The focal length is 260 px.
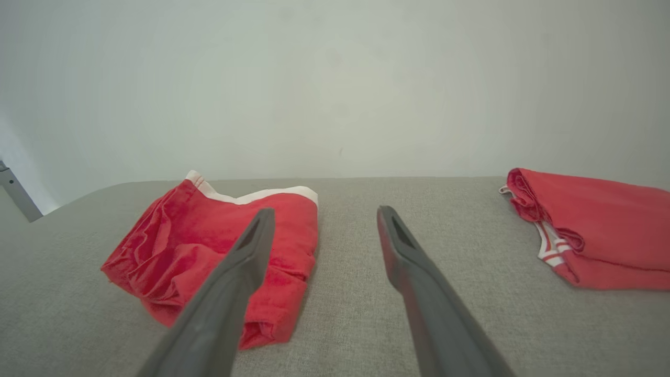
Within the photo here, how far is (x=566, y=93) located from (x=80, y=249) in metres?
0.821

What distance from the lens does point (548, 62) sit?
461 millimetres

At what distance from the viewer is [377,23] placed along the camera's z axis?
48.7cm

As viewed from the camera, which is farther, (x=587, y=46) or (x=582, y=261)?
(x=587, y=46)

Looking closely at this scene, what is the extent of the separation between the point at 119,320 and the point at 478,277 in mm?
318

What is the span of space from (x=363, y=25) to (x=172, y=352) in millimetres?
589

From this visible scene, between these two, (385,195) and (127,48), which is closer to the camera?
(385,195)

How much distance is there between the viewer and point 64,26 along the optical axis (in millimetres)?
599

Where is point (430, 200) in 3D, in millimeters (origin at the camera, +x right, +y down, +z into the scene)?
(131, -11, 359)

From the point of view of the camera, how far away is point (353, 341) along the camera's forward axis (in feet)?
0.622

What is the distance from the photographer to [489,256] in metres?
0.249

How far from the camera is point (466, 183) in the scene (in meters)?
0.404

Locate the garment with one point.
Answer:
(209, 246)

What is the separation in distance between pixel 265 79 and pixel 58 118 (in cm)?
69.1

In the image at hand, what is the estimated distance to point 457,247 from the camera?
0.868 ft

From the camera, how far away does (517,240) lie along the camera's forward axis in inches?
10.49

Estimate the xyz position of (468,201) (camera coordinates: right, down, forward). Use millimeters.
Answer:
(180, -9, 349)

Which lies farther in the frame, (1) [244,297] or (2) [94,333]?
(2) [94,333]
